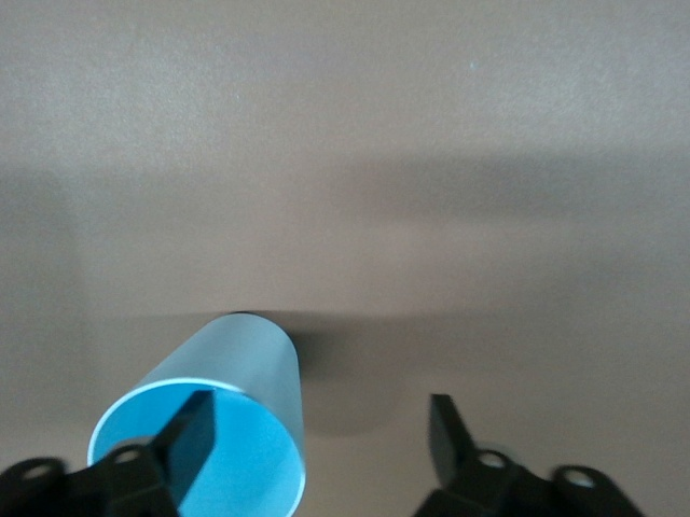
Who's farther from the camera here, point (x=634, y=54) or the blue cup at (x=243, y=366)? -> point (x=634, y=54)
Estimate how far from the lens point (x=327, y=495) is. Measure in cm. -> 25.4
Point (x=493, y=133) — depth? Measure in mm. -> 197
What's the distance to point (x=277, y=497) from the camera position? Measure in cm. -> 16.6
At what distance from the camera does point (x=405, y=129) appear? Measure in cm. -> 19.6
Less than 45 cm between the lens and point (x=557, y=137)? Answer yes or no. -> Yes
